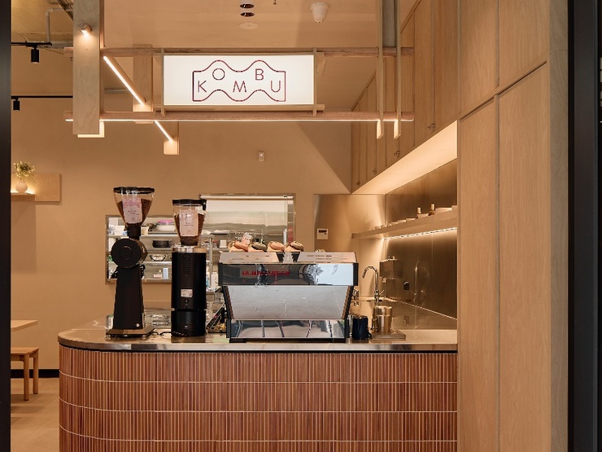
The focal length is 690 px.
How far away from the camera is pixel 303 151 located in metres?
8.36

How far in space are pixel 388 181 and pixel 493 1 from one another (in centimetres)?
396

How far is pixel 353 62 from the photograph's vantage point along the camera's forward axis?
6173 millimetres

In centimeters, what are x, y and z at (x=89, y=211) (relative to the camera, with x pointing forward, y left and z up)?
(823, 253, 18)

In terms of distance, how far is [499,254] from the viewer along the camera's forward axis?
2691 millimetres

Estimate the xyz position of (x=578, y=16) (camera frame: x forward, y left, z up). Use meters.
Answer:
(2.03, -0.81, 0.61)

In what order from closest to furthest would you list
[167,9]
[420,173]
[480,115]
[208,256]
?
1. [480,115]
2. [167,9]
3. [420,173]
4. [208,256]

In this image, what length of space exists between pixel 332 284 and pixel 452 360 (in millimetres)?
687

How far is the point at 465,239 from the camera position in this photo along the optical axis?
3220 mm

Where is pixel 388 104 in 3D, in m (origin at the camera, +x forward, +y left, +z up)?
(5.29, -0.66, 0.92)

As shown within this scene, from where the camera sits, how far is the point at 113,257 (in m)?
3.62

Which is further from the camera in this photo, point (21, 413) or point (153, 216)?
point (153, 216)

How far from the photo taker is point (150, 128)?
27.3ft

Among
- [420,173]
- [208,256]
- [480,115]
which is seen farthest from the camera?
[208,256]

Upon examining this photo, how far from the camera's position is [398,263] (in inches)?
276

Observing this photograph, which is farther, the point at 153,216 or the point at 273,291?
the point at 153,216

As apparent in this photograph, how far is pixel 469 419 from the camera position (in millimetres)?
3103

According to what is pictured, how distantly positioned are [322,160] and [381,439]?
17.4 feet

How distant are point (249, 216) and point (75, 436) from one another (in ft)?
16.4

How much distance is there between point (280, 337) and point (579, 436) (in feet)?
5.77

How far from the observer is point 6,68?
1245mm

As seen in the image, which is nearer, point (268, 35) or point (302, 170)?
point (268, 35)

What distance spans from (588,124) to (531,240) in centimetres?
45
